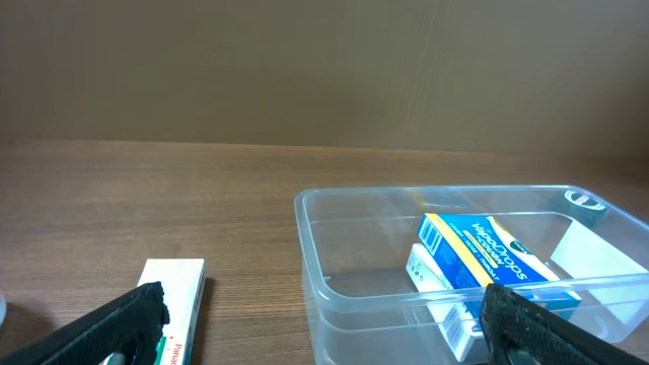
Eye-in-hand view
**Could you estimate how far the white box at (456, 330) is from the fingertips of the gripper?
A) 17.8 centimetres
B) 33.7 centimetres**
A)

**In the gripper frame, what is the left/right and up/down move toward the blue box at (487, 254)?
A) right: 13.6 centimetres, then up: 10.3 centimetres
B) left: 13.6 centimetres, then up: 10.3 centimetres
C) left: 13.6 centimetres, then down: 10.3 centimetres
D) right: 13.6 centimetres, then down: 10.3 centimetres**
D)

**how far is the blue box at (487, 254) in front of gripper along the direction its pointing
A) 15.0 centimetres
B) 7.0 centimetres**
A)

